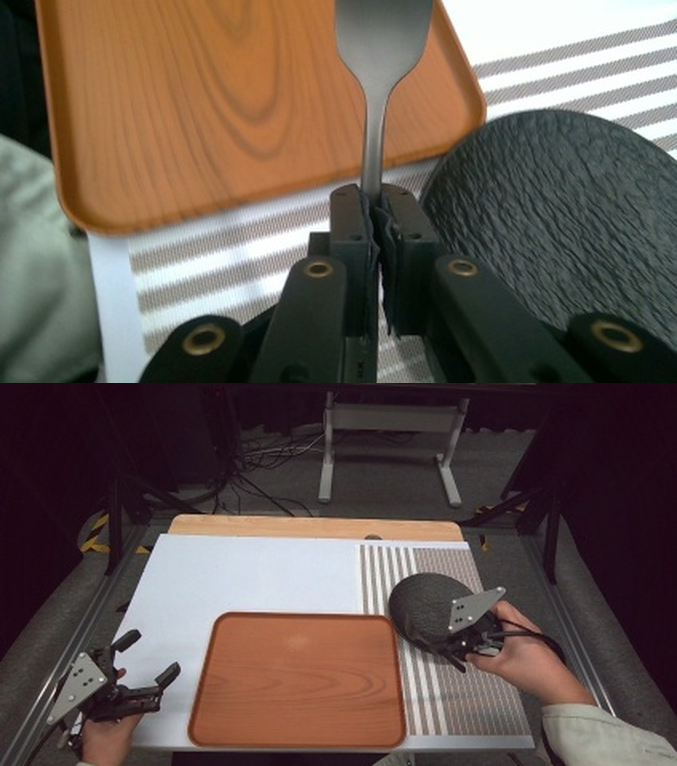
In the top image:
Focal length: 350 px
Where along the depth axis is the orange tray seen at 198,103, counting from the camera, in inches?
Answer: Approximately 8.9 inches.
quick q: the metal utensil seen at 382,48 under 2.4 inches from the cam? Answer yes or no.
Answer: no
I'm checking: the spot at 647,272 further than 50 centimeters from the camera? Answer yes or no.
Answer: no
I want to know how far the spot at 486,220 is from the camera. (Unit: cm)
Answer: Roughly 21.4 centimeters.
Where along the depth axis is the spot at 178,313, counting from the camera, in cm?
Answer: About 19.4 centimeters.
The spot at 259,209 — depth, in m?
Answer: It's 0.213 meters away.
